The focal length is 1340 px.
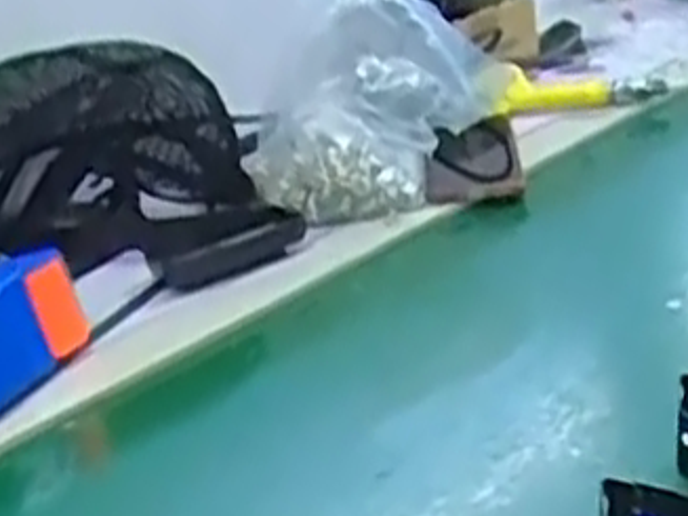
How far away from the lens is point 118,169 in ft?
3.590

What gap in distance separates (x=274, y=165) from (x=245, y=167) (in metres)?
0.046

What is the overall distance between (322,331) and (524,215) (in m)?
0.195

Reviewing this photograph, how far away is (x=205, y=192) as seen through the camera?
1.076 m

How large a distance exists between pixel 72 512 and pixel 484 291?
344mm

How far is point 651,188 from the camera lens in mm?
1137

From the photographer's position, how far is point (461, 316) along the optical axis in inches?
38.76

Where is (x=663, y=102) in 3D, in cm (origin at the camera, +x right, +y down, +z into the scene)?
(28.8, -14.1, 118.2)

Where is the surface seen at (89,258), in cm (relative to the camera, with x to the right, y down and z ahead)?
(-18.6, 0.0, 102.3)

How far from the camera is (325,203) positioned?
3.332 feet

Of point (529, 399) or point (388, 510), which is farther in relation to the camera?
point (529, 399)

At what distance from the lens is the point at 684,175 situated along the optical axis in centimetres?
114.8

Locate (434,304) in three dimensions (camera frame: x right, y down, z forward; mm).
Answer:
(67, 34, 985)

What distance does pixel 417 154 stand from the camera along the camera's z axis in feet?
3.331

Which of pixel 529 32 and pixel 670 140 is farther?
pixel 529 32

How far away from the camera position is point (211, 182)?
107.5cm

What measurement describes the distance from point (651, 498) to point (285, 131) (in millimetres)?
528

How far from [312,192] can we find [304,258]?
2.65 inches

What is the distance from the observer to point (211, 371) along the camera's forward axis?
0.911m

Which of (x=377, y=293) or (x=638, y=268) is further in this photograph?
(x=638, y=268)

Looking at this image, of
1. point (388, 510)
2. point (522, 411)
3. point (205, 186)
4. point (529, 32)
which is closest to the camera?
point (388, 510)

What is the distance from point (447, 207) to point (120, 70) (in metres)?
0.259

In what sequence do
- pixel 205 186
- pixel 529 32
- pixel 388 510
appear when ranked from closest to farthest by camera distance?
pixel 388 510 → pixel 205 186 → pixel 529 32
